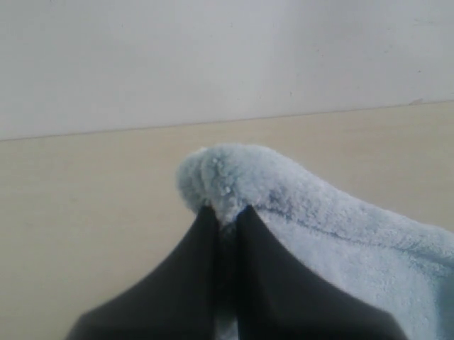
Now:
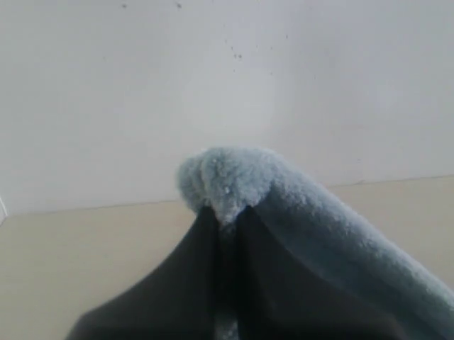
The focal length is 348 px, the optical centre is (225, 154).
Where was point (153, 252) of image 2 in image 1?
[132, 205]
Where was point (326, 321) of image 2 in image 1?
on the gripper
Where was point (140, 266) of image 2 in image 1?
[114, 225]
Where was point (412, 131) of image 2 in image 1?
out of view
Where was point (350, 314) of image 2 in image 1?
on the gripper
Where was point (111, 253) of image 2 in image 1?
[80, 204]
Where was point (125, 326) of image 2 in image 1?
on the gripper
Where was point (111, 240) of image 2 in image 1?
[81, 186]
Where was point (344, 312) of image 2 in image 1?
on the gripper
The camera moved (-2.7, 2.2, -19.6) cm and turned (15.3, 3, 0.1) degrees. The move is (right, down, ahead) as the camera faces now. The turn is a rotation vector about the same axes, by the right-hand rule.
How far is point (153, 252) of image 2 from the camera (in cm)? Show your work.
Same point in image 1: (132, 205)
Lens distortion: small
Corrected for the turn = (132, 205) rotated by (-15.3, -3, -0.1) degrees = (104, 308)
Disparity in y = 308 - 252 = 56 px
Pixels from centre = 308 - 154 = 154 px
Depth = (focal length * move down - pixels from centre * move ahead) / disparity = (348 * 2.2 - 154 * (-19.6)) / 56 = (765.6 - (-3018.4)) / 56 = 3784 / 56 = 67.6 cm
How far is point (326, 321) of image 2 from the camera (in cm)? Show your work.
Same point in image 1: it moves with the camera, so can't triangulate
Depth ~ 5.3 cm
